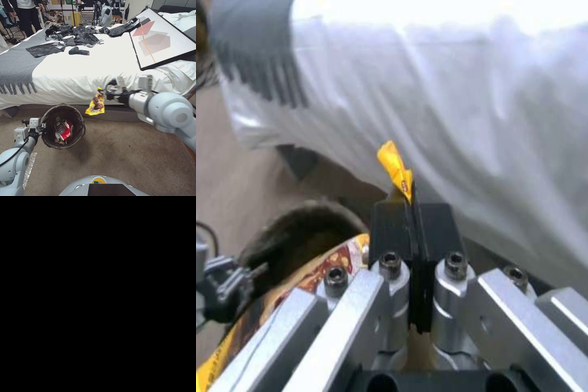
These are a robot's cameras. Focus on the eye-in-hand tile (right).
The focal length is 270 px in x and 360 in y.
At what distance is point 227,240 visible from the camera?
1071mm

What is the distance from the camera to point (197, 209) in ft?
4.042

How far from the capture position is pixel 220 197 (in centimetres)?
122.2

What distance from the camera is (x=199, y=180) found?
1358mm

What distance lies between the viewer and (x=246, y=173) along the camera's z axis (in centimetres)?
124.8

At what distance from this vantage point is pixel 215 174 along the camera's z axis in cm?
133.2

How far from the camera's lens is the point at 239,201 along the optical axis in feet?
3.811
